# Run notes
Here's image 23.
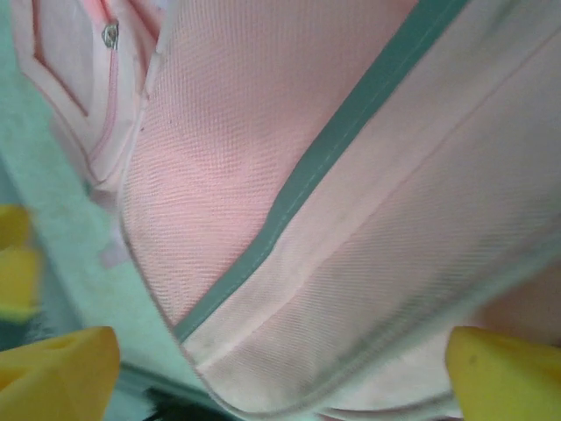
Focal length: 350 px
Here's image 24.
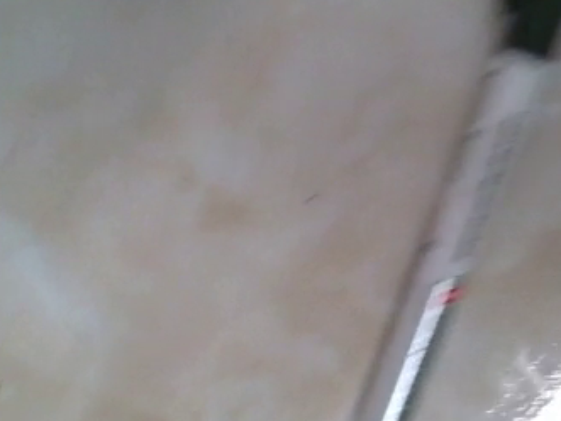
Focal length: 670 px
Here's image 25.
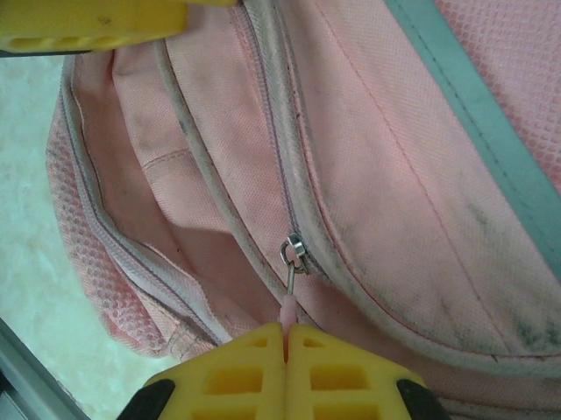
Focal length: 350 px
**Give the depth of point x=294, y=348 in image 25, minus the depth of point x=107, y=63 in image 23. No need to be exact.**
-12 centimetres

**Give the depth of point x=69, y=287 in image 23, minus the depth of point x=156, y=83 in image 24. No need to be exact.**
46 centimetres

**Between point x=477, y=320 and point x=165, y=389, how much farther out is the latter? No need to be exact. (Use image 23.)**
41 centimetres

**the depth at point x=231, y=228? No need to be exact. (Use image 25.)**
13 centimetres

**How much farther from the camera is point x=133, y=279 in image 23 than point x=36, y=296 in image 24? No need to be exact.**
26 centimetres

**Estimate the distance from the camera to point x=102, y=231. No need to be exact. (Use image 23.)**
44 centimetres

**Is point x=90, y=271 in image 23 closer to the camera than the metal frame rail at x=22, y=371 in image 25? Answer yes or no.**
no

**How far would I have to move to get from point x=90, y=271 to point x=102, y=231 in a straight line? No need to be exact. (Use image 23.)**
11 centimetres

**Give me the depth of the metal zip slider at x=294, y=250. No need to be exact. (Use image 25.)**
12 centimetres

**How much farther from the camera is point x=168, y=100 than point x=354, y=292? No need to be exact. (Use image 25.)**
3 centimetres

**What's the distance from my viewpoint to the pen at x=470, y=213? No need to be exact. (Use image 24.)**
14 centimetres

